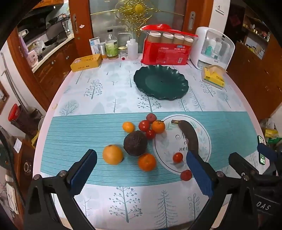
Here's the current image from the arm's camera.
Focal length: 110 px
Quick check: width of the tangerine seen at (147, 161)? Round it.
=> Approximately 4 centimetres.
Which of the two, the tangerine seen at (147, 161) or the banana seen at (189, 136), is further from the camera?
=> The banana.
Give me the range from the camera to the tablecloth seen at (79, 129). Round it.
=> Approximately 32 centimetres.
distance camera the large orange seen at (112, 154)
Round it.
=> Approximately 24 centimetres.
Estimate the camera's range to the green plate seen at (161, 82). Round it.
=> Approximately 45 centimetres.
